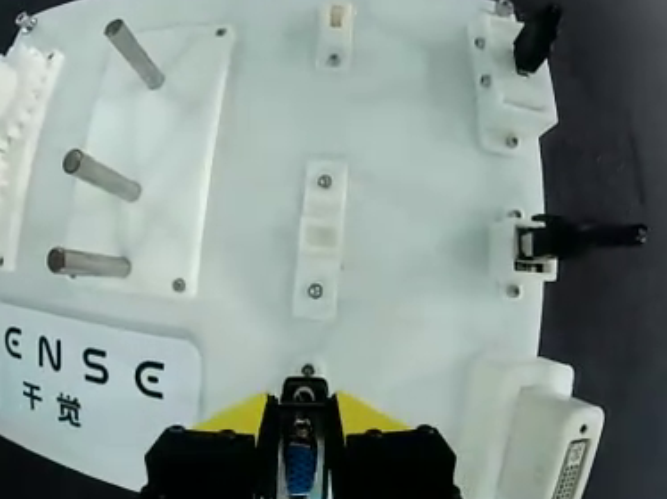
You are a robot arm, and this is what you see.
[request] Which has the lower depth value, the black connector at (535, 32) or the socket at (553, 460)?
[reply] The socket
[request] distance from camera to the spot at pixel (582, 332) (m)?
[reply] 0.148 m
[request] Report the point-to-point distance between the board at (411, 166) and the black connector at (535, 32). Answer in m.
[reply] 0.075 m
